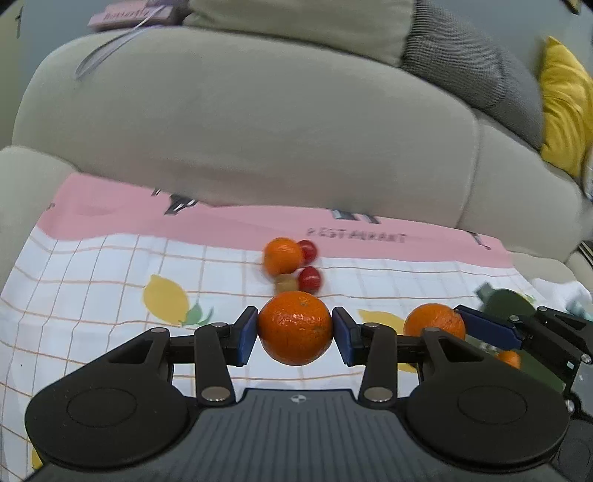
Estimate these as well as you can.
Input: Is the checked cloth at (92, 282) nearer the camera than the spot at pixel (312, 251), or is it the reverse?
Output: checked cloth at (92, 282)
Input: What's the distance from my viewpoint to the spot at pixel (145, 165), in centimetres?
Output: 37.9
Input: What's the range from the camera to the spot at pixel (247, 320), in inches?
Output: 4.9
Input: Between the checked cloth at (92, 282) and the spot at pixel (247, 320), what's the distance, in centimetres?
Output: 23.8
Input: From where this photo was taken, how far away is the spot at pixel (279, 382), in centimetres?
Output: 22.0
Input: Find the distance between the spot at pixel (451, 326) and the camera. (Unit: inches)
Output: 5.6
